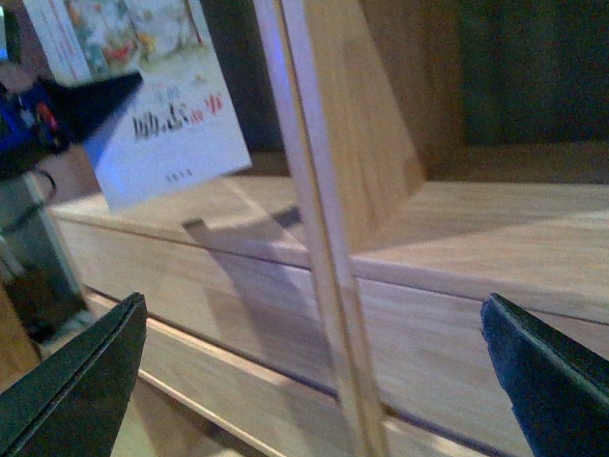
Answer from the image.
**Question:** The drawer seen at (x=249, y=305): still ahead of the fingertips after they advance 10 centimeters in the direction they face? Return a boolean.
**Answer:** True

**Question:** to reach the drawer seen at (x=249, y=305) do the jaws go right? Return a boolean.
**Answer:** False

